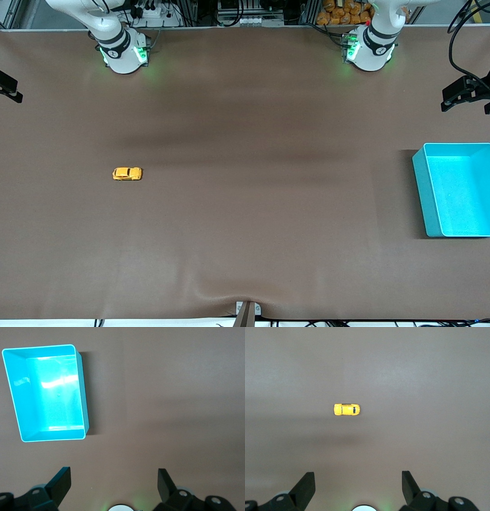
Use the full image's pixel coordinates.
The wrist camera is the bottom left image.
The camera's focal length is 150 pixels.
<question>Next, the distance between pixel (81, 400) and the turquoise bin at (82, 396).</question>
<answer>2.4 cm.</answer>
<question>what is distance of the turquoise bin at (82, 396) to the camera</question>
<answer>54.6 cm.</answer>
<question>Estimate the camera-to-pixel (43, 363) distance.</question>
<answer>57.8 cm.</answer>
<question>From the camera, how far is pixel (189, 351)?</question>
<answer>56.4 cm.</answer>
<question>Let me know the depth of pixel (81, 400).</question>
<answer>52.9 cm.</answer>
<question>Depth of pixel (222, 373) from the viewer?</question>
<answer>58.2 cm.</answer>
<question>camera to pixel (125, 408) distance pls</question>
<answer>61.5 cm.</answer>
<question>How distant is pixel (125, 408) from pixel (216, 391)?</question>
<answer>37.3 cm.</answer>
